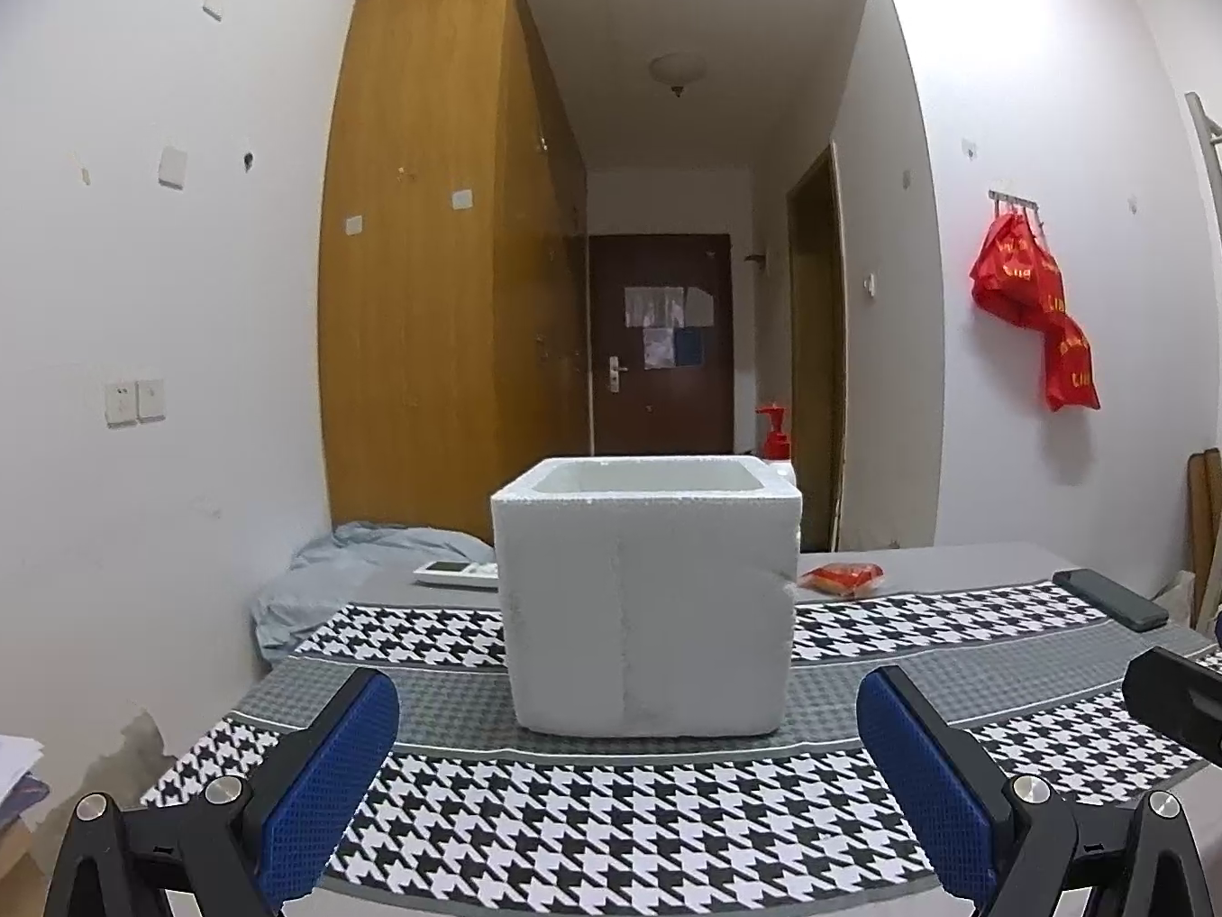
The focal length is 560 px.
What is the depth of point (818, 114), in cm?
196.8
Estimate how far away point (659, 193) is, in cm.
362.0
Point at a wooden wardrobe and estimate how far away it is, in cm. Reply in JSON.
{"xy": [453, 204], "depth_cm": 137.0}
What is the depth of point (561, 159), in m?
2.468
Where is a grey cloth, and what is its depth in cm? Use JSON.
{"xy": [339, 563], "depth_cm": 136.8}
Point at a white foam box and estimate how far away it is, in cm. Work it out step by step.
Pixel: (644, 574)
Endpoints: (500, 598), (791, 595)
Size in pixels = sqrt((791 - 500)^2 + (598 - 595)^2) = 291 px
Real size: about 17.0 cm
Distance = focal length * real size / size in pixels = 560 * 17.0 / 291 = 32.7 cm
